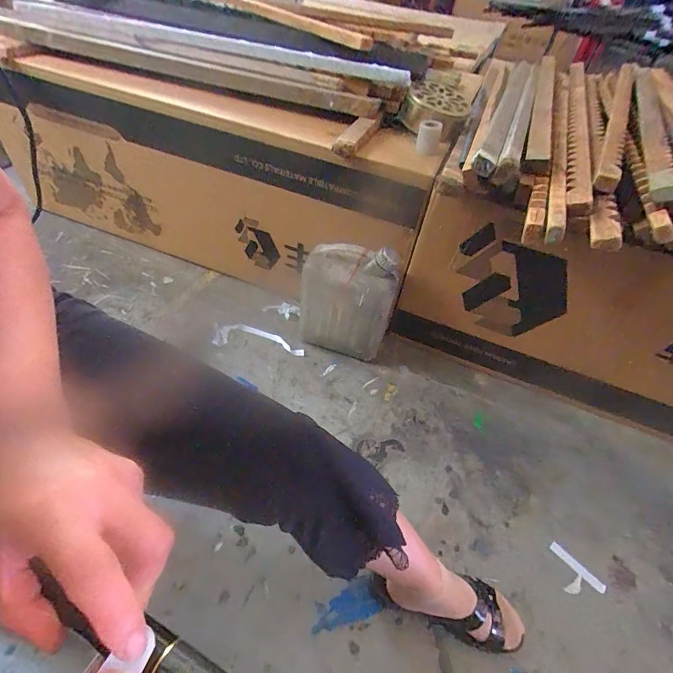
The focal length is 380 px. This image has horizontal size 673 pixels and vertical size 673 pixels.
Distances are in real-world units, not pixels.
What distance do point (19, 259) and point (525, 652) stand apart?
2.683 feet

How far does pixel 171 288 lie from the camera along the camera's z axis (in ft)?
3.433

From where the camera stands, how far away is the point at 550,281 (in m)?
0.732

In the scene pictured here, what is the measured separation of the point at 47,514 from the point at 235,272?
955mm

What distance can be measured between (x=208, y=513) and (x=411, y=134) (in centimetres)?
84.8

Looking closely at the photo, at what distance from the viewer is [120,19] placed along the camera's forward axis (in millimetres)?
866

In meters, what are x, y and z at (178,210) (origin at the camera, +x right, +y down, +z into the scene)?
(-0.410, -0.328, 0.992)

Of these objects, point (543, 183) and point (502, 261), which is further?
point (502, 261)

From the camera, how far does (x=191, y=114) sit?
859 mm

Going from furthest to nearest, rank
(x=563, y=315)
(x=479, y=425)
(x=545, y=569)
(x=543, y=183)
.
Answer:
(x=479, y=425), (x=563, y=315), (x=545, y=569), (x=543, y=183)

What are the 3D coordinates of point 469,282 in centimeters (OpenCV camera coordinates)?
(27.9, -11.4, 80.1)

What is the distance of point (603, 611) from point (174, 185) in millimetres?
1221

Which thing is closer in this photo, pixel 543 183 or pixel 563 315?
pixel 543 183

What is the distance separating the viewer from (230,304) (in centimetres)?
105.6

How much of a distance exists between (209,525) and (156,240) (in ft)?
2.602

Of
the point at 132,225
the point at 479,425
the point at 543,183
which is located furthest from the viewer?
the point at 132,225

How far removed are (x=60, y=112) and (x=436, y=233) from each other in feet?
3.024

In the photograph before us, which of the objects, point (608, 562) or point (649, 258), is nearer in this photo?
point (649, 258)

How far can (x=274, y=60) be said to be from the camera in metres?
0.841

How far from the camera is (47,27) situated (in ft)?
2.818

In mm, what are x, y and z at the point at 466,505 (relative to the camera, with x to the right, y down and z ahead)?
(253, 329, 745)

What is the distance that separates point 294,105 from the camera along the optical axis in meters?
0.845

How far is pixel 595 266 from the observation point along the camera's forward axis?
67.1cm
